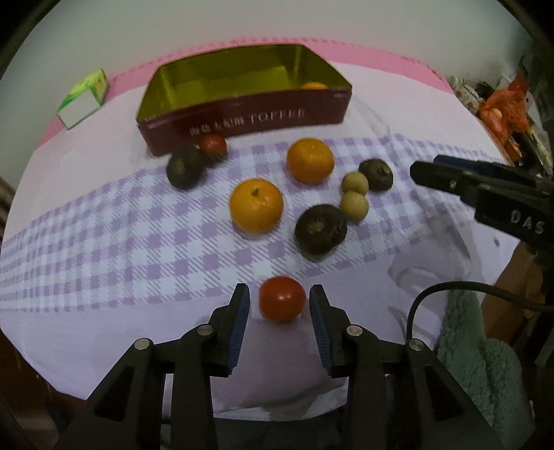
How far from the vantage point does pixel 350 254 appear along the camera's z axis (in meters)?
0.165

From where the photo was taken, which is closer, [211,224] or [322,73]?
[211,224]

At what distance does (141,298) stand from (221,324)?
106mm

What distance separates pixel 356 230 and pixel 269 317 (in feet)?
0.335

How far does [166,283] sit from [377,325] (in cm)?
16.9

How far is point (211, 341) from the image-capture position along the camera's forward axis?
0.233 ft

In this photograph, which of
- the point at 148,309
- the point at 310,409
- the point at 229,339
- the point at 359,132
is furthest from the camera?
the point at 359,132

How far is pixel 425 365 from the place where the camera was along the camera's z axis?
50 mm

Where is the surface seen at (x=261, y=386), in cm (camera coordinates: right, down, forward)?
(-1.1, 10.9, 12.3)

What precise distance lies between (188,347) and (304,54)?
38.6 centimetres

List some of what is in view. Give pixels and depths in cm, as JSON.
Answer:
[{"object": "small round red tomato", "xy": [282, 298], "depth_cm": 12.5}]

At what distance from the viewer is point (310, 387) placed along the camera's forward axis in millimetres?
124

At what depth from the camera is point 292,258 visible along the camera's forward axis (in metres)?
0.162

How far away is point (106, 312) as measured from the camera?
13.3 centimetres

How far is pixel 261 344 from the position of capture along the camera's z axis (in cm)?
13.6

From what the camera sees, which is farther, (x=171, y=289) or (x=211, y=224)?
(x=211, y=224)

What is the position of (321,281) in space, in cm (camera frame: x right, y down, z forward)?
(3.3, 3.6, 15.6)

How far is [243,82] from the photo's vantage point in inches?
10.24
